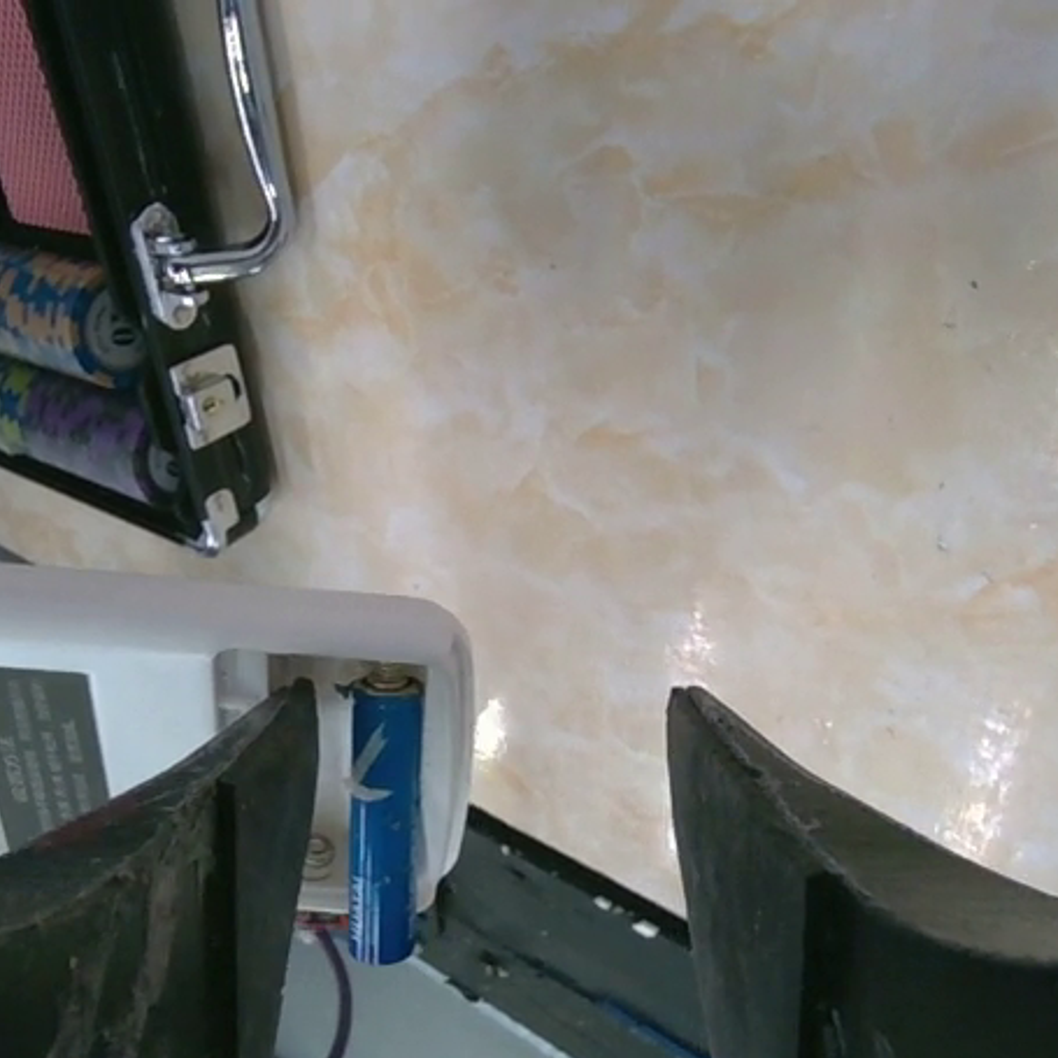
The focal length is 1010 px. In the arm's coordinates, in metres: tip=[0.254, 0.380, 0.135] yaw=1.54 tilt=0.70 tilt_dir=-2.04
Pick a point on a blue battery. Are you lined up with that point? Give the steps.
Blue battery: pixel (384, 805)
Where the gripper would land if lowered vertically: (489, 703)
Gap right in the picture ≈ -0.004 m
Gap up in the picture ≈ -0.009 m
Picture right, in the arm's axes = (cos(yaw), sin(yaw)) = (cos(1.54), sin(1.54)) = (0.031, 1.000)
Picture up, in the arm's axes = (-sin(yaw), cos(yaw)) = (-1.000, 0.031)
Move = gap right * picture right + gap up * picture up = -0.004 * (0.031, 1.000) + (-0.009) * (-1.000, 0.031) = (0.009, -0.004) m
New position = tip + move = (0.254, 0.380) + (0.009, -0.004) = (0.263, 0.376) m
Length of the move = sqrt(0.009^2 + (-0.004)^2) = 0.010 m
Lined up (within 0.02 m)? 0.010 < 0.02, so yes
